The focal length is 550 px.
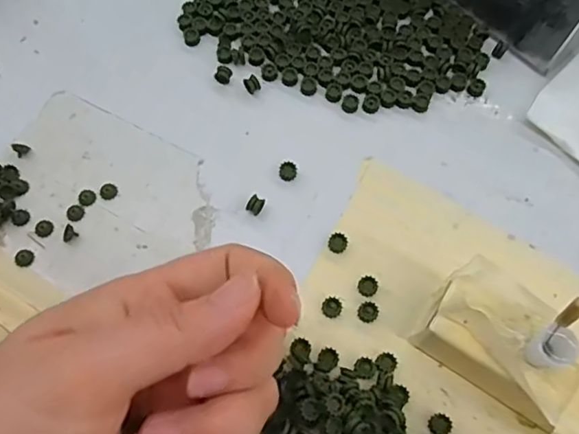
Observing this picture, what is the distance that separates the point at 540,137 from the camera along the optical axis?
11.12 inches

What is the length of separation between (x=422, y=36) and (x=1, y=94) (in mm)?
227

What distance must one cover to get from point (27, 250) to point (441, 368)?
0.636 ft

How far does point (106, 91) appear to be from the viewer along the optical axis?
0.291 meters

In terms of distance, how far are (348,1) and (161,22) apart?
105mm

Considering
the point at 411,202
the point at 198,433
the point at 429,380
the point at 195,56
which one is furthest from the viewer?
the point at 195,56

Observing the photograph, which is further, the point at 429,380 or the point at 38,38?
the point at 38,38

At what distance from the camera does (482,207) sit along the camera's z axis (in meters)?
0.268

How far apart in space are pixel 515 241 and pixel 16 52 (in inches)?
10.86

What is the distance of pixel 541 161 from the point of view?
0.909 feet

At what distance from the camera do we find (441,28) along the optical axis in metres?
0.304

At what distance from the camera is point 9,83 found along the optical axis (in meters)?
0.292

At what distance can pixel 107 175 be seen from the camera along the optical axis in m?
0.271

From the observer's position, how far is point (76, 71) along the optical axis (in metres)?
0.297

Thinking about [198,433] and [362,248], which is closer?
[198,433]

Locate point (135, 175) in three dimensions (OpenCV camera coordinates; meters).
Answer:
(-0.076, -0.021, 0.272)

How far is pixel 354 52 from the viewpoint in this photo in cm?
29.5

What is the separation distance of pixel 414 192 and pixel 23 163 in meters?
0.193

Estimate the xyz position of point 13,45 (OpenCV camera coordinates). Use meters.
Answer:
(-0.150, -0.093, 0.299)

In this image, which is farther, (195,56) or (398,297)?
(195,56)

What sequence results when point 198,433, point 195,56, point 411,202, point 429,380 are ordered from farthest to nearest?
point 195,56 → point 411,202 → point 429,380 → point 198,433

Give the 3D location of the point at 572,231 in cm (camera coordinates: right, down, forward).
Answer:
(13.4, 0.7, 26.3)

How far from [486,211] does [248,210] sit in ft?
0.376
